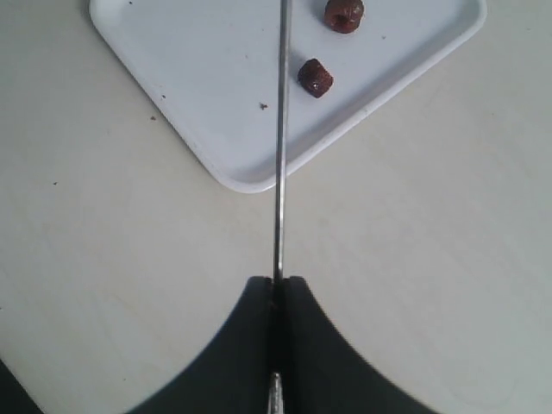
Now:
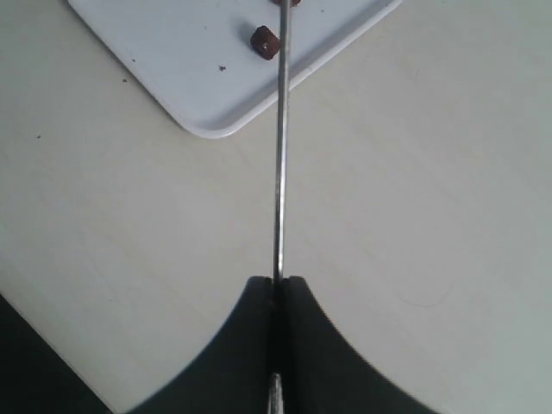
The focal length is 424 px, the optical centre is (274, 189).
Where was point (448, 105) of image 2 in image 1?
[528, 159]
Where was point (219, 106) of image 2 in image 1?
[257, 152]
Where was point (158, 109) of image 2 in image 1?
[188, 155]
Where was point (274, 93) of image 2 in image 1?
[321, 140]
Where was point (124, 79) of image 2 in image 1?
[153, 117]
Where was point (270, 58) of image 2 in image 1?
[320, 95]
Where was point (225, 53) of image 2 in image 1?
[267, 90]
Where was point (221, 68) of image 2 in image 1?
[262, 106]
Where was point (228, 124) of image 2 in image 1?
[267, 176]
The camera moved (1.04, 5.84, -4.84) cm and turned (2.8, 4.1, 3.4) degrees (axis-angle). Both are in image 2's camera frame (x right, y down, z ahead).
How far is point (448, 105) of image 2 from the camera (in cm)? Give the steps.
Same point in image 1: (528, 159)
Lens distortion: small
Without the rotation = (528, 159) rotated by (-2.8, -4.1, -3.4) degrees = (486, 167)
Parallax in y = 167 - 105 = 62 px
Pixels from centre = 167 - 189 = -22 px
Depth = (focal length * move down - pixels from centre * move ahead) / parallax = (424 * 5.84 - (-22) * (-4.84)) / 62 = (2476.16 - 106.48) / 62 = 2369.68 / 62 = 38.2 cm
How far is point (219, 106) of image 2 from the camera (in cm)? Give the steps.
Same point in image 1: (257, 152)
Lens distortion: small
Without the rotation = (257, 152) rotated by (-2.8, -4.1, -3.4) degrees = (225, 175)
Parallax in y = 175 - 106 = 69 px
Pixels from centre = 175 - 189 = -14 px
Depth = (focal length * move down - pixels from centre * move ahead) / parallax = (424 * 5.84 - (-14) * (-4.84)) / 69 = (2476.16 - 67.76) / 69 = 2408.4 / 69 = 34.9 cm
